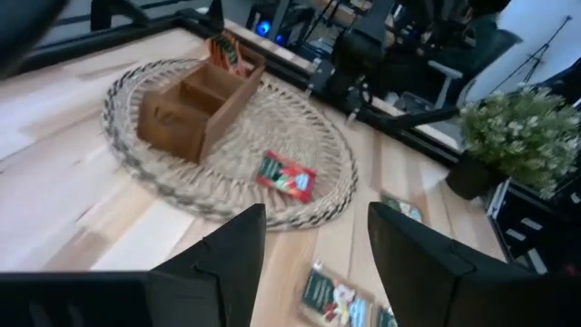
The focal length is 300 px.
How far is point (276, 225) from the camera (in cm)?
33.4
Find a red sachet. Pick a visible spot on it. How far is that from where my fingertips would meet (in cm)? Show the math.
Where the fingertips would meet: at (319, 217), depth ~ 11.0 cm
Red sachet: at (283, 175), depth ~ 39.1 cm
Ahead = object depth - fingertip depth = 39.1 - 11.0 = 28.1 cm
Right of the fingertips ~ -2.2 cm
Down from the fingertips ~ -0.6 cm
Total distance = sqrt(ahead**2 + right**2 + down**2) = sqrt(28.1**2 + (-2.2)**2 + (-0.6)**2) = 28.2 cm
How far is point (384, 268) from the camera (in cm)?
9.1
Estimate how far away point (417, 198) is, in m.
0.507
